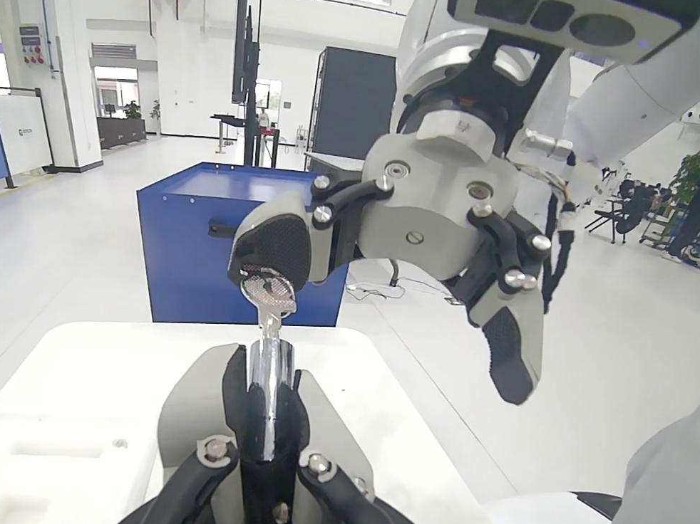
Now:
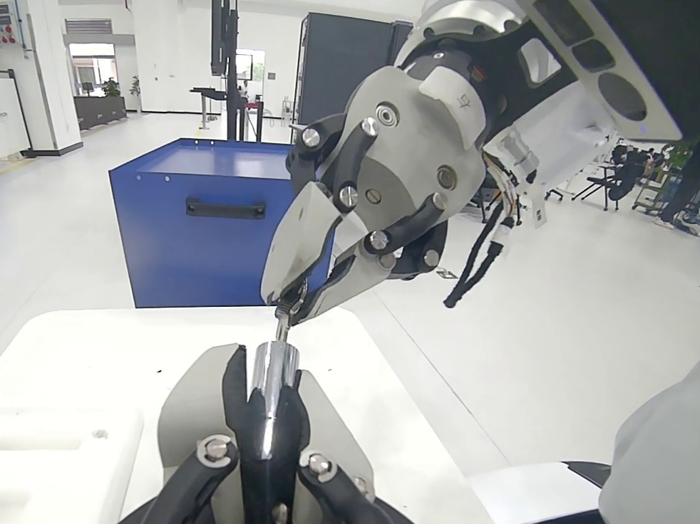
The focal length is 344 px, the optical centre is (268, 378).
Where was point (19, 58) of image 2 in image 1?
[46, 77]
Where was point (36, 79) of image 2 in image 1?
[62, 98]
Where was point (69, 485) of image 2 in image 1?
[88, 492]
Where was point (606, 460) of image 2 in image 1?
[616, 491]
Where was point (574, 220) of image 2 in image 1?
[582, 252]
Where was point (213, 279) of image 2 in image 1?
[230, 297]
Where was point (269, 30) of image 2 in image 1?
[288, 62]
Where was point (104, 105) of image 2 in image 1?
[125, 126]
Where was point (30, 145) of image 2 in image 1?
[52, 161]
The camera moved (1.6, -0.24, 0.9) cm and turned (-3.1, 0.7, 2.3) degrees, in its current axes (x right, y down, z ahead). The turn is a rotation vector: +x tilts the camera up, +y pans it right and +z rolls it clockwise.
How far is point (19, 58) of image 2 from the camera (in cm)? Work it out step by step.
In image 1: (46, 77)
Lens distortion: too large to triangulate
Estimated depth ≈ 398.4 cm
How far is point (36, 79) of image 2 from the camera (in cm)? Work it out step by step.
In image 1: (62, 98)
Lens distortion: too large to triangulate
Estimated depth ≈ 418.5 cm
